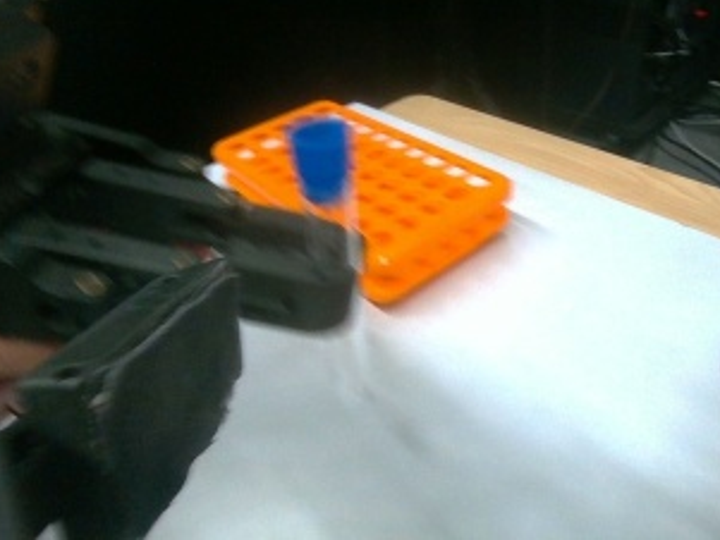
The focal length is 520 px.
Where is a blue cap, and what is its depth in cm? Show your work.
Position in the image: (319, 137)
Endpoints: (319, 120), (319, 201)
Size in pixels = 201 - 120 = 81 px
Actual size ≈ 2.1 cm
Depth = focal length * actual size / size in pixels = 520 * 2.1 / 81 = 13.5 cm
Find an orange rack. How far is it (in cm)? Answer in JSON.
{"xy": [431, 211], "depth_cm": 34.7}
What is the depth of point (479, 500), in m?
0.237
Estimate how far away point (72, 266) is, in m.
0.130
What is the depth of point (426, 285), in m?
0.353
